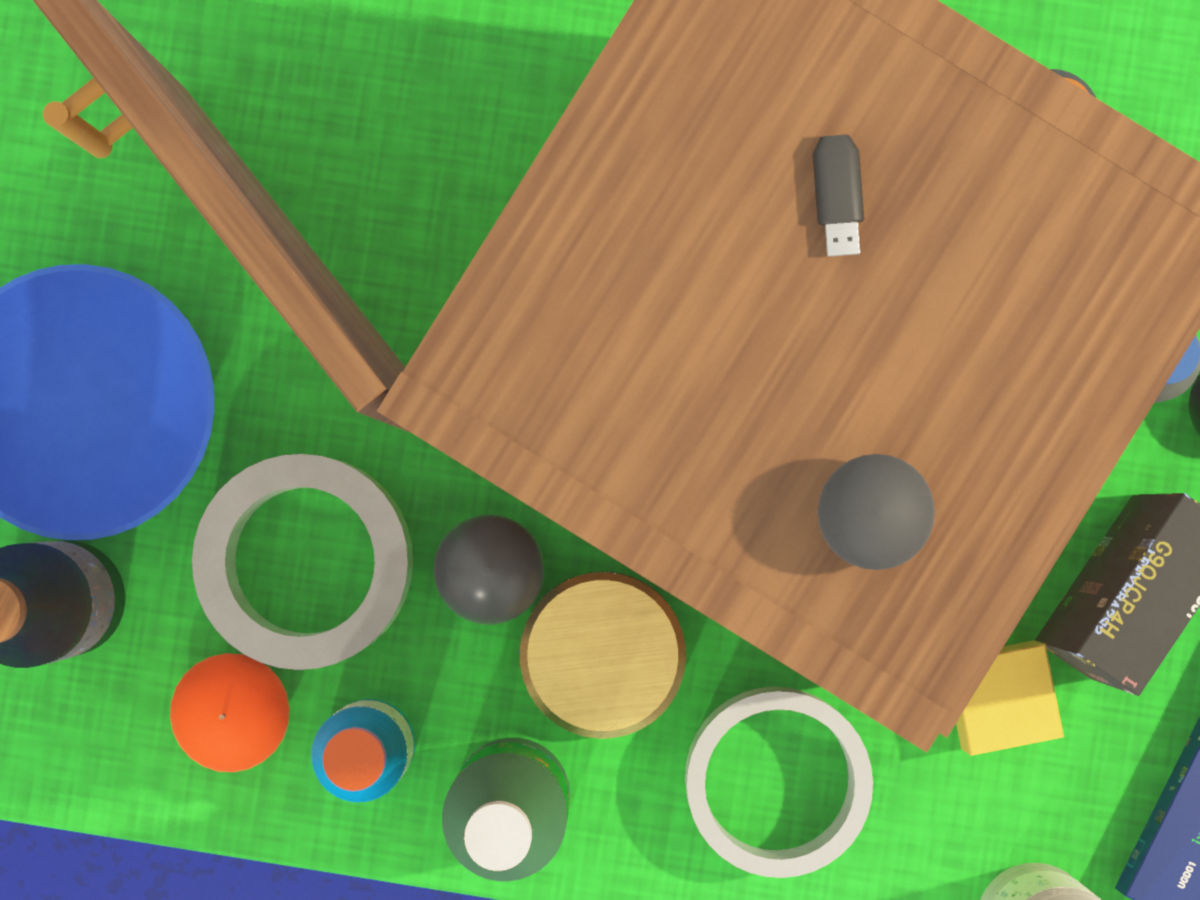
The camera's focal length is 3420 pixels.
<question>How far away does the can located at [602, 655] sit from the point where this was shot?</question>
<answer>5.7 feet</answer>
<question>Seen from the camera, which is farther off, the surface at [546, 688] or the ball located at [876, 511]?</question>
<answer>the surface at [546, 688]</answer>
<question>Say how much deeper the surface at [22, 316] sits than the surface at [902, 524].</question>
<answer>1.7 feet</answer>
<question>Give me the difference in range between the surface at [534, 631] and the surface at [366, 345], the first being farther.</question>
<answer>1.0 feet</answer>
